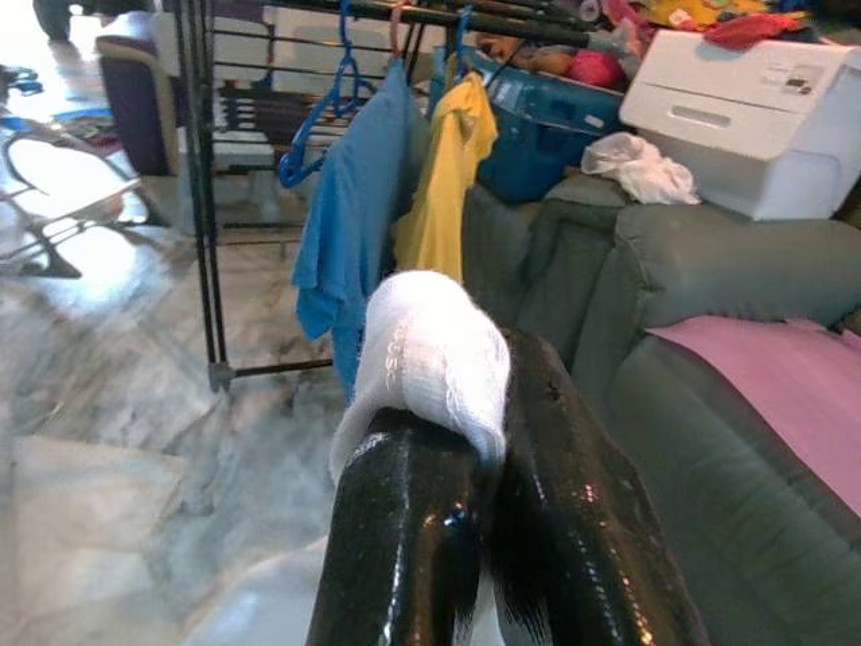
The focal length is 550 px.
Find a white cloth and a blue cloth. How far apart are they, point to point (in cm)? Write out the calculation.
White cloth: at (435, 360), depth ~ 6.4 cm
Blue cloth: at (327, 285), depth ~ 58.7 cm
Difference across the image ~ 12.3 cm
Depth difference = 58.7 - 6.4 = 52.3 cm
Distance = sqrt(difference across the image**2 + depth difference**2) = sqrt(12.3**2 + 52.3**2) = 53.7 cm
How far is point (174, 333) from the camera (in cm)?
137.6
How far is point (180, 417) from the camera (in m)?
1.16
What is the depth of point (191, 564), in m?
0.91
